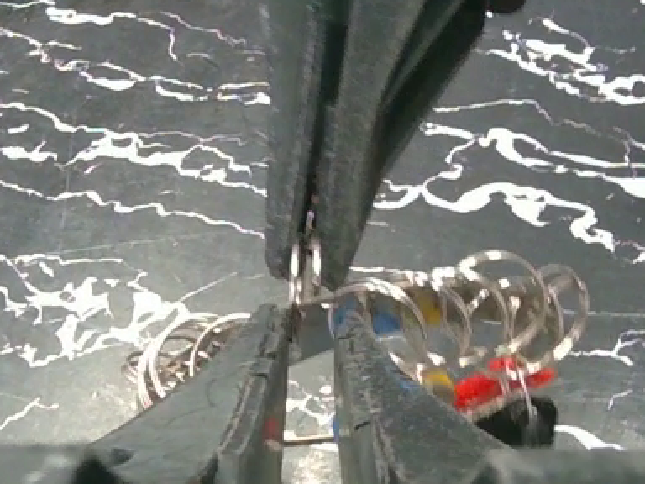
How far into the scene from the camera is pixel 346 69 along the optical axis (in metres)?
0.130

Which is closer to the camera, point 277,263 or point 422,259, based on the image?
point 277,263

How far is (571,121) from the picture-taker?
0.408 metres

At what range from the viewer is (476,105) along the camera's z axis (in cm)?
42.1

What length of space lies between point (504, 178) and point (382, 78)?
26.9 centimetres

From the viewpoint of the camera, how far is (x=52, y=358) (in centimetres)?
33.5

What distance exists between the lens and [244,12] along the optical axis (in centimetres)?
49.0

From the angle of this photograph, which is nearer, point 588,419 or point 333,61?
point 333,61

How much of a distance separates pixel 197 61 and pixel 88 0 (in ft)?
0.376

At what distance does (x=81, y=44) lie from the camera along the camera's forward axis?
480mm

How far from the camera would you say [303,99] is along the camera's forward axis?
0.134 m

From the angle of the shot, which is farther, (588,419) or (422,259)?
(422,259)

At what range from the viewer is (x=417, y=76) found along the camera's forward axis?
158mm

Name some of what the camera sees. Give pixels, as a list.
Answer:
- keyring (499, 299)
- keys (479, 385)

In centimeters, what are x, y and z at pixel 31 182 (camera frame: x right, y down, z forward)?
(-16.3, -3.3, 40.5)

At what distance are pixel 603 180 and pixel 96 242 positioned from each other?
0.267 meters

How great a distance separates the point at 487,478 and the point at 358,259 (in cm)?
32.0

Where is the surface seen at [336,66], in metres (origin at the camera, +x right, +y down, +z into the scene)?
(0.003, -0.033, 0.135)
